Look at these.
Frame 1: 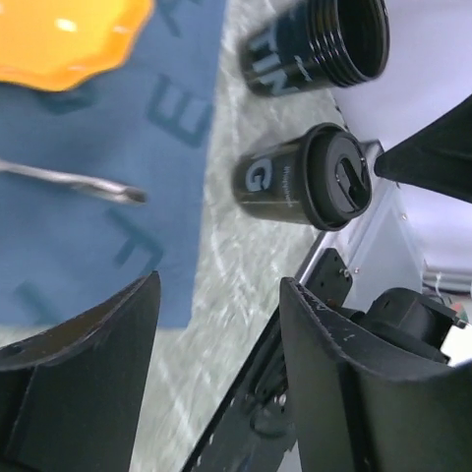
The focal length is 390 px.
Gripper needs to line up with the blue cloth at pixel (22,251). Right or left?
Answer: left
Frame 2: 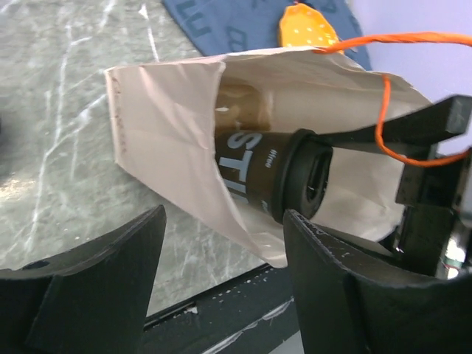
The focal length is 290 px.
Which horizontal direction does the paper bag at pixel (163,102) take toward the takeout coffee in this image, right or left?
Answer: right
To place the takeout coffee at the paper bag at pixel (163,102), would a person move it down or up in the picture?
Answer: up
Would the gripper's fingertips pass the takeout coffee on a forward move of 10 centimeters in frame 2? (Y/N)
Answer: Y
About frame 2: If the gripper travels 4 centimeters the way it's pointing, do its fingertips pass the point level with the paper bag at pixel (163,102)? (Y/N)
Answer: N
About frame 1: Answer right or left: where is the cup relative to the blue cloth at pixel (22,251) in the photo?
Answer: right
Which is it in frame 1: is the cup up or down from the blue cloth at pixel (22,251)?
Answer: up
